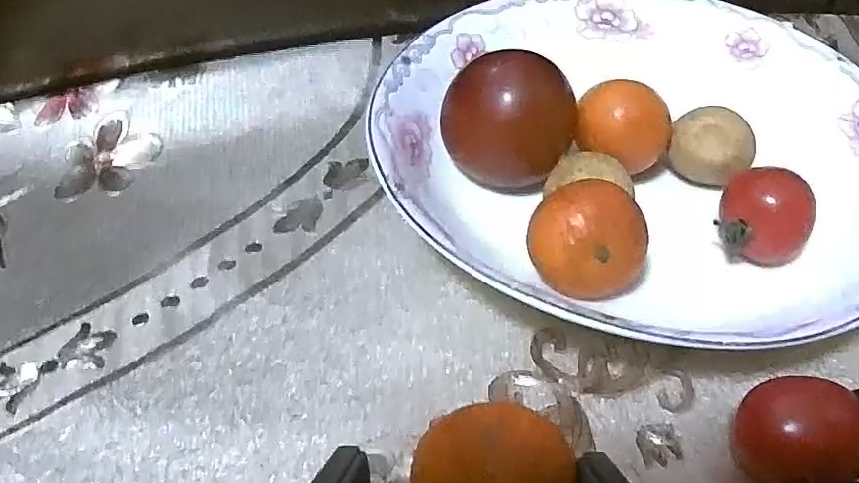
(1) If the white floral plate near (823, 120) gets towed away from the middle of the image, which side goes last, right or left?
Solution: left
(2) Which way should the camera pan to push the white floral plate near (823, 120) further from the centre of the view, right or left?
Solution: left
